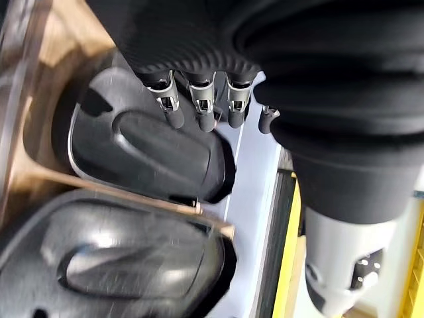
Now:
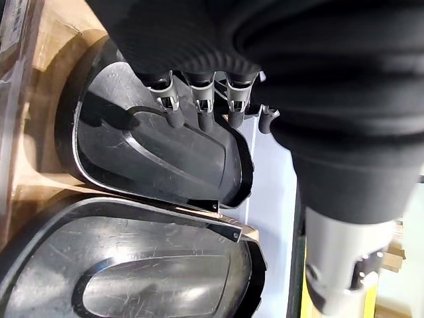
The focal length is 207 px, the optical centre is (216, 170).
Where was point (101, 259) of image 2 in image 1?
[85, 241]
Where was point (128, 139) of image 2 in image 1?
[117, 137]
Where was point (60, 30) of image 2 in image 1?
[62, 38]
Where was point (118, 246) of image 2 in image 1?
[101, 232]
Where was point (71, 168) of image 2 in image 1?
[64, 162]
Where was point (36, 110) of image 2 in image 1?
[35, 108]
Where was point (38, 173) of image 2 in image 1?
[34, 164]
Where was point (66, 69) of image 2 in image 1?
[65, 73]
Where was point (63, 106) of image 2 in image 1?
[61, 108]
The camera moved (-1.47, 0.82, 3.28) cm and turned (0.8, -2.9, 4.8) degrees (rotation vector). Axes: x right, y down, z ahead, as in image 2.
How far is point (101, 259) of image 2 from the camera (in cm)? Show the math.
In image 1: (85, 241)
Lens distortion: small
With the camera's turn undone = (85, 241) rotated by (-0.8, 2.9, -4.8) degrees = (105, 252)
Disparity in y = 252 - 259 = -7 px, too small to triangulate
Depth by eye ~ 19.0 cm
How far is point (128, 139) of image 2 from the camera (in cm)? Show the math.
In image 1: (117, 137)
Lens distortion: small
With the camera's turn undone = (117, 137) rotated by (-0.8, 2.9, -4.8) degrees = (128, 148)
Disparity in y = 148 - 139 = 9 px, too small to triangulate
Depth by eye ~ 23.5 cm
